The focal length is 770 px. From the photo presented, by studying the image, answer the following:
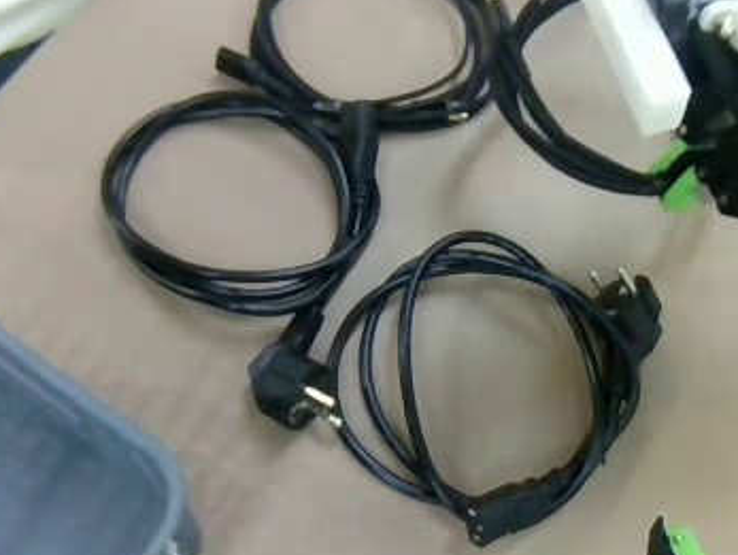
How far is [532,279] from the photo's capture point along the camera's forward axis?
42.3cm

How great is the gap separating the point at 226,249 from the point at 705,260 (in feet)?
0.962

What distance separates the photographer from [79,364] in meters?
0.403

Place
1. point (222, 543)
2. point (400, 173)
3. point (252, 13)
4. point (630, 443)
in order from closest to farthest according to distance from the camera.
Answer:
point (222, 543), point (630, 443), point (400, 173), point (252, 13)

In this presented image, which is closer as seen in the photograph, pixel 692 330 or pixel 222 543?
pixel 222 543

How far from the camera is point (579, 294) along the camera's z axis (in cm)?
40.8

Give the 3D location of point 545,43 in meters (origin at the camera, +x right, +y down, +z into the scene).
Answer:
(0.120, -0.167, 0.520)

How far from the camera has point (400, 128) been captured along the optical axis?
0.473 metres

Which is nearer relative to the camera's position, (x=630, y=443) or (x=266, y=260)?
(x=630, y=443)

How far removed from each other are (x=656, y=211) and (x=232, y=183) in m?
0.263

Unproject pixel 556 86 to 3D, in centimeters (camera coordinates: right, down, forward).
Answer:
(12.4, -13.2, 50.4)

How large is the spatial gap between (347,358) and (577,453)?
133 millimetres

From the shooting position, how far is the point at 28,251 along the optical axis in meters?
0.429

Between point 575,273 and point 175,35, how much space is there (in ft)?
1.007

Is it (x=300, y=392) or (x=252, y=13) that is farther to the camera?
(x=252, y=13)

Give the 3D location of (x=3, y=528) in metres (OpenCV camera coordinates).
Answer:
(-0.197, 0.125, 0.362)

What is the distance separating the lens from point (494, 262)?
1.386ft

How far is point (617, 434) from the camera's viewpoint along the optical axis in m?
0.389

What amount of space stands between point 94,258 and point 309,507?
189 millimetres

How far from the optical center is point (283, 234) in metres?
0.443

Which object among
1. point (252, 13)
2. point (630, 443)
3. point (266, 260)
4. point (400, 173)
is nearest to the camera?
point (630, 443)

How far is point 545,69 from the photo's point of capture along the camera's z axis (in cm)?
51.0

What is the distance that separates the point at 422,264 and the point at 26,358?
21.7cm
